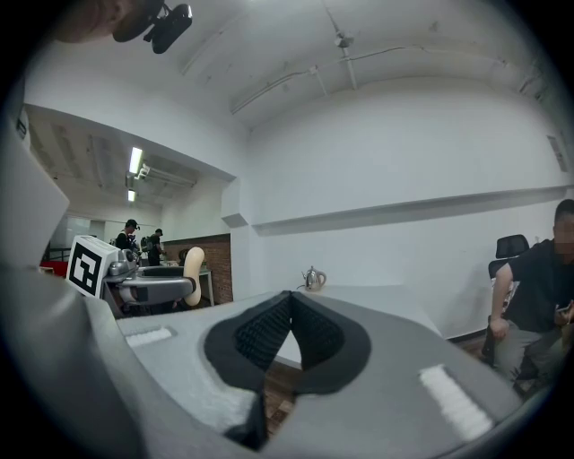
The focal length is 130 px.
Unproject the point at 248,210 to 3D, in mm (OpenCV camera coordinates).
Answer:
(-524, -205, 1648)

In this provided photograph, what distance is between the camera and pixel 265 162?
164.1 cm

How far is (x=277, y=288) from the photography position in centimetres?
155.4

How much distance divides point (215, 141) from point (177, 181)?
236.3 cm

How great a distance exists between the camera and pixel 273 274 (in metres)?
1.599

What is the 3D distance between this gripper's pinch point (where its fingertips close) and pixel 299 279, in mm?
1430

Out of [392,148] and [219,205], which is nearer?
[392,148]

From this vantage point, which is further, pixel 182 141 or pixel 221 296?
pixel 221 296

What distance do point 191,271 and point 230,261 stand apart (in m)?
2.131

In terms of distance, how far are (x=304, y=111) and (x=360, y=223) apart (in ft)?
5.111

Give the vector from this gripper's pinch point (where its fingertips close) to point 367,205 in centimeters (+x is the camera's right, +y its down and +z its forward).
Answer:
(63.9, -22.6, 92.7)

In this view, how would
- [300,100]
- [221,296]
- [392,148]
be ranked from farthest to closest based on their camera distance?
[221,296] > [300,100] > [392,148]

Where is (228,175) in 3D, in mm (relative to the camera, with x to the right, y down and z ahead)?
(-790, -649, 1568)

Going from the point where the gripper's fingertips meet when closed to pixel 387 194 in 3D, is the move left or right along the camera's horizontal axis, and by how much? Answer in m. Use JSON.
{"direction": "right", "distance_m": 0.790}

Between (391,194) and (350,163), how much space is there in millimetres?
463

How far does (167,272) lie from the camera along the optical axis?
0.642ft

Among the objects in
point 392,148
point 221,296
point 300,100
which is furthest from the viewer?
point 221,296

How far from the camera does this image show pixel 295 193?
1.378 m

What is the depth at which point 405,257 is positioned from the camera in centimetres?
96.0

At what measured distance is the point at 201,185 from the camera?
2690mm

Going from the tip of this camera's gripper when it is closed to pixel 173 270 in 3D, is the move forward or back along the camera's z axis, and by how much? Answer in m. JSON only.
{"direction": "forward", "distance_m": 0.097}

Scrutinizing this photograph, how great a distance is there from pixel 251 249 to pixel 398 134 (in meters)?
1.998

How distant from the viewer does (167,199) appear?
4167 millimetres

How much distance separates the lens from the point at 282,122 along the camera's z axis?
5.246 ft

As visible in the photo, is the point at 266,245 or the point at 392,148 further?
the point at 266,245

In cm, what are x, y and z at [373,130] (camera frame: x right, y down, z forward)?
(80.1, -93.3, 103.5)

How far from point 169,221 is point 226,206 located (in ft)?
12.842
